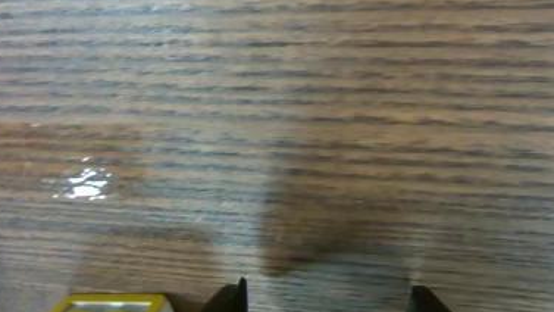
What is the distance between the camera and the point at (x=13, y=243)?
A. 7 in
B. 5 in

B. 5 in

What's the distance from my viewpoint to the point at (x=147, y=24)?
A. 1 in
B. 7 in
C. 2 in
D. 3 in

D. 3 in

Is the point at (x=40, y=36) less than 9 in away from where the picture was taken?
A. No
B. Yes

B. Yes

What's the camera's distance to the point at (x=235, y=186)?
A. 3 in
B. 4 in

B. 4 in

